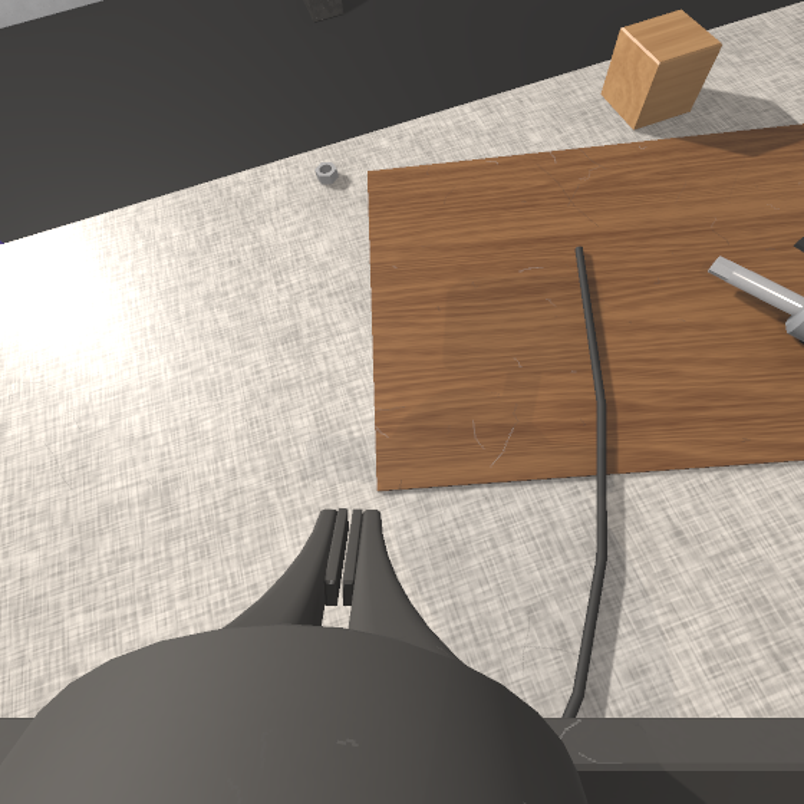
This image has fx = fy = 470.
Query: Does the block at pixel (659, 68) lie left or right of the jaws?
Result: right
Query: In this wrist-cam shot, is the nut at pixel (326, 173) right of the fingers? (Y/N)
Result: N.
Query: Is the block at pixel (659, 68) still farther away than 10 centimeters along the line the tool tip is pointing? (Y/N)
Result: Y.
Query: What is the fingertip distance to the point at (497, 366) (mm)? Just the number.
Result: 153
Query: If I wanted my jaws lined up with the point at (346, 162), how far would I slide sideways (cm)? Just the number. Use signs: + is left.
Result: +2.3
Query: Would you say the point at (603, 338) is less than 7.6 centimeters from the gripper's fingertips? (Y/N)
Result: N.
